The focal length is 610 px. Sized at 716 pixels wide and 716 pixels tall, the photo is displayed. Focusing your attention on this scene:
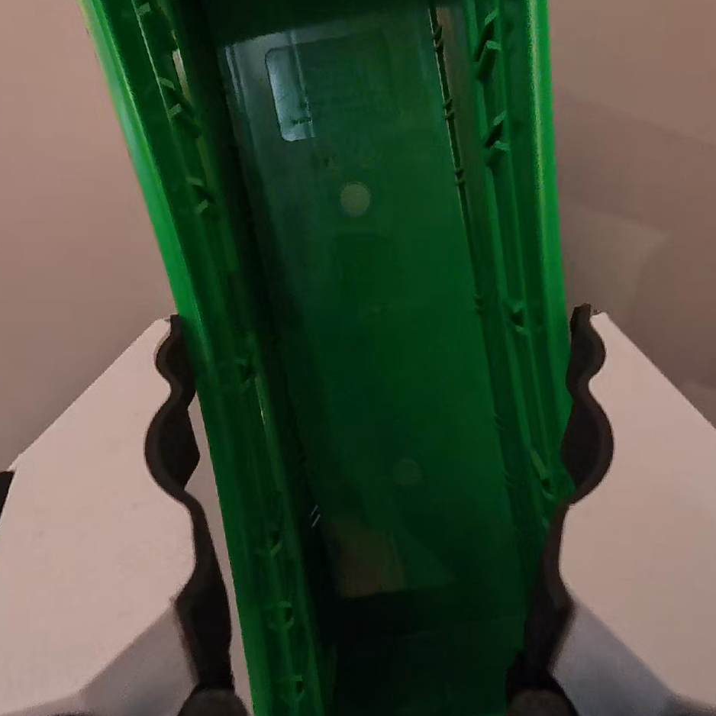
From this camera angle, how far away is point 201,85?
0.616ft

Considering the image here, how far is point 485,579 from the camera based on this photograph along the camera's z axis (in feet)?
0.778

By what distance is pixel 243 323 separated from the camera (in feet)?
0.596

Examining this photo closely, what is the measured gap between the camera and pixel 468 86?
18.8 centimetres

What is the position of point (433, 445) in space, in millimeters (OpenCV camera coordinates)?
(29, 33, 231)

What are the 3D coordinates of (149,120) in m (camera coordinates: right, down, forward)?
(-0.046, -0.053, 0.140)

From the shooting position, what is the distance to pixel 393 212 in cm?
22.0

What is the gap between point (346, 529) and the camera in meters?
0.239

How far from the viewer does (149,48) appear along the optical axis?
0.499 ft

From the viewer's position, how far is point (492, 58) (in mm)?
162

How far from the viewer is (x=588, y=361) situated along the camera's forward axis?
11.4cm
